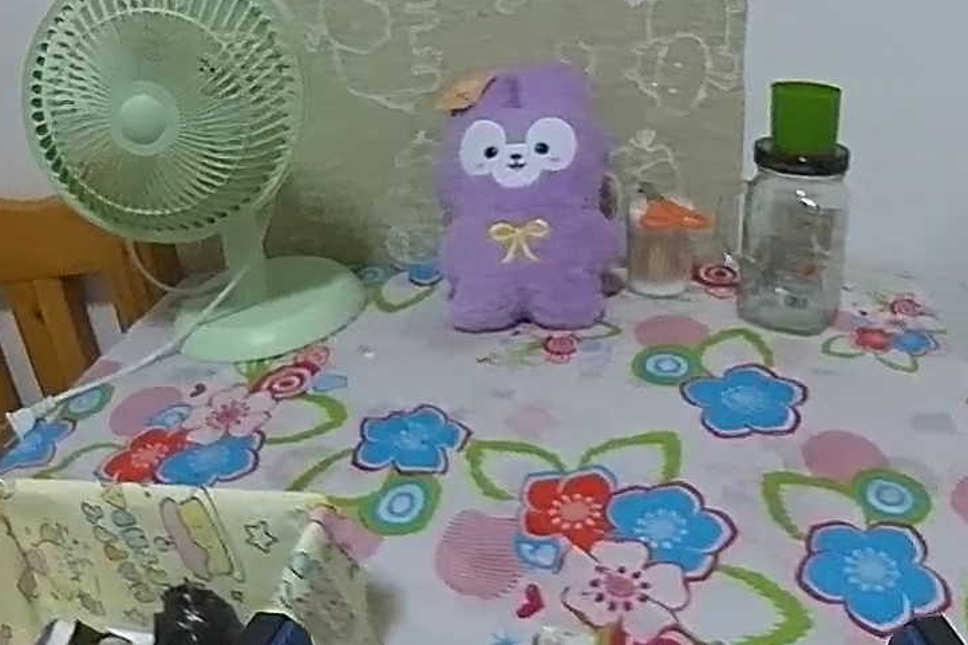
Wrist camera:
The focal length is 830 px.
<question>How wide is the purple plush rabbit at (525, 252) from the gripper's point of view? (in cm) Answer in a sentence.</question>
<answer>Width-wise, the purple plush rabbit at (525, 252) comes in at 12.7 centimetres.</answer>
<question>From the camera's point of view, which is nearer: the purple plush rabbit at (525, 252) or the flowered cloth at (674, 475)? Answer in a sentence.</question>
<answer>Of the purple plush rabbit at (525, 252) and the flowered cloth at (674, 475), the camera is closer to the flowered cloth.</answer>
